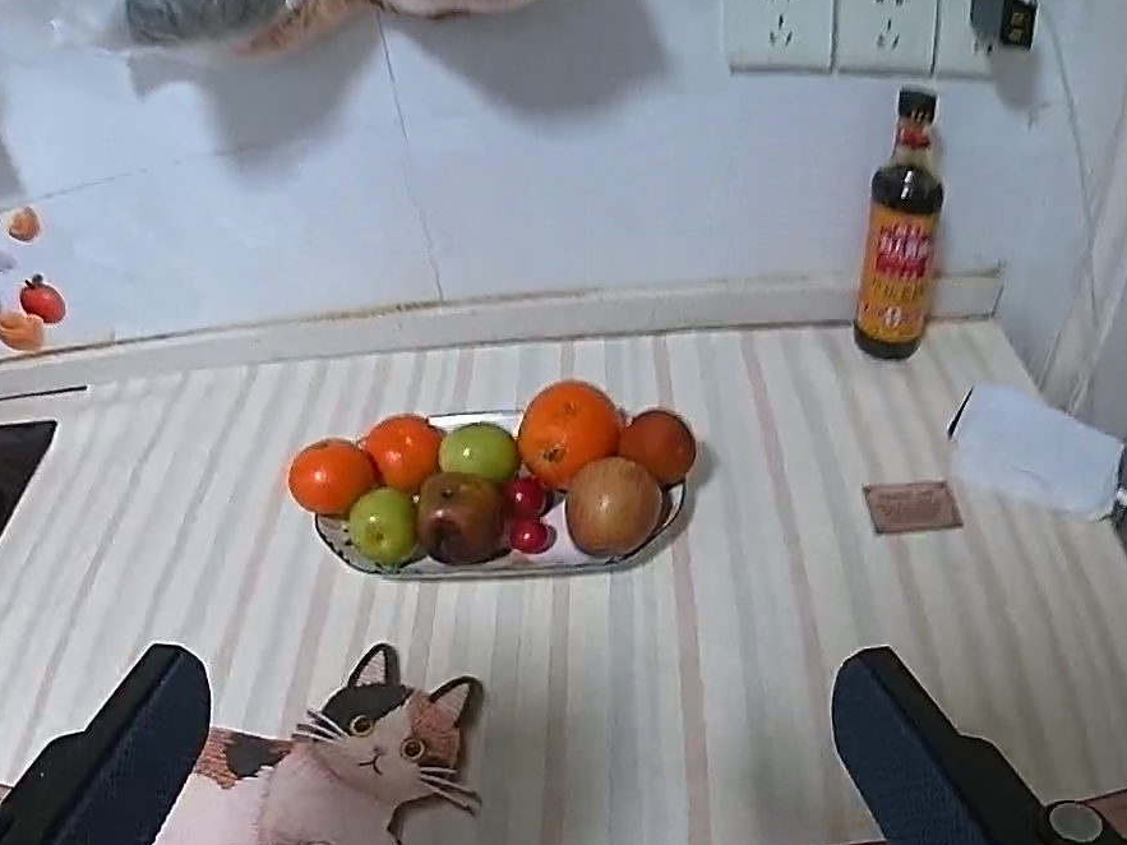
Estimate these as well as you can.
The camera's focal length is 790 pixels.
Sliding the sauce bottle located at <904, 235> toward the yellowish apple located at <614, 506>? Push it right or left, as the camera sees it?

left

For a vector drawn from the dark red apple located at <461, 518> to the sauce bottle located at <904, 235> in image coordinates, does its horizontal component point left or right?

right

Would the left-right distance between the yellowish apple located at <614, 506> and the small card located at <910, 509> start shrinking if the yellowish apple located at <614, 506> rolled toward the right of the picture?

yes

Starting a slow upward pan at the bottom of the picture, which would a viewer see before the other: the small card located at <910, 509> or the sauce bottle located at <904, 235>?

the small card

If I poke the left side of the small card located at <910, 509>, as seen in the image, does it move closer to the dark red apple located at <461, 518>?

no

